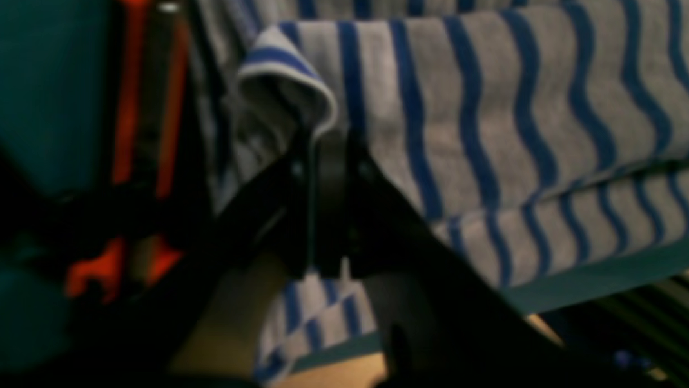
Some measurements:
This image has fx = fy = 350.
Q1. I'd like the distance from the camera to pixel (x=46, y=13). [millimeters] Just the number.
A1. 112

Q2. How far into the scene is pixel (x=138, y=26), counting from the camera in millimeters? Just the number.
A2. 112

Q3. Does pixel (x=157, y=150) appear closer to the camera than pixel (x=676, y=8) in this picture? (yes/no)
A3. Yes.

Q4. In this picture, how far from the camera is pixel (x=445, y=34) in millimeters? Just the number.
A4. 128

